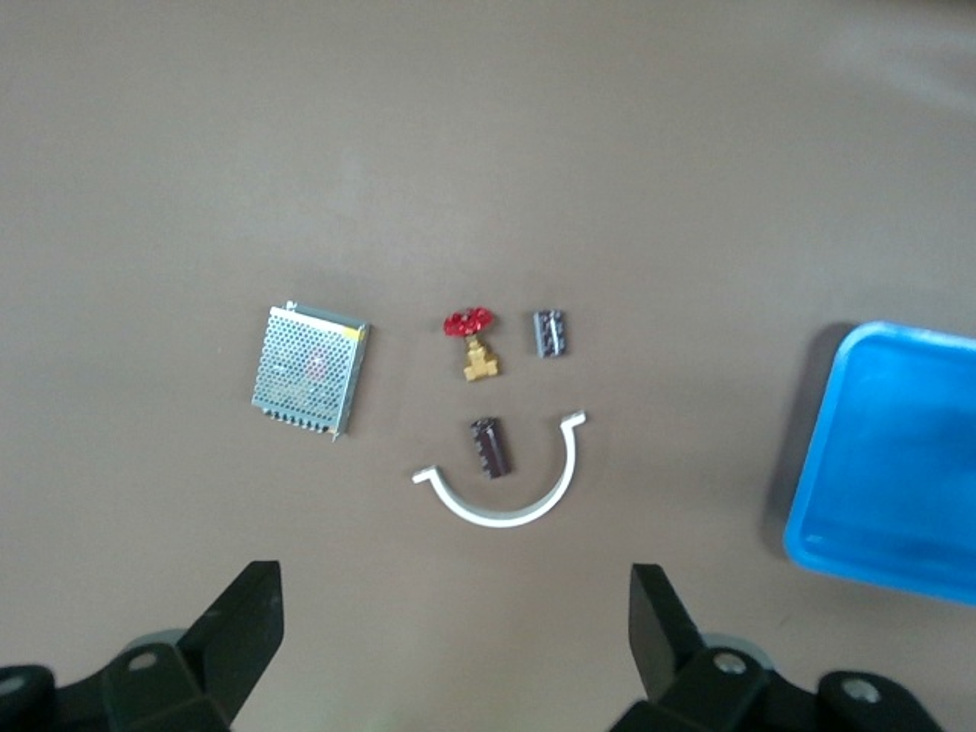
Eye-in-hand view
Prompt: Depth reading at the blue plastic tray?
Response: about 0.628 m

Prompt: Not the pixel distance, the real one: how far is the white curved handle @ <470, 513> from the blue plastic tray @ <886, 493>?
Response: about 0.449 m

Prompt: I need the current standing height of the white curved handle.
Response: about 0.026 m

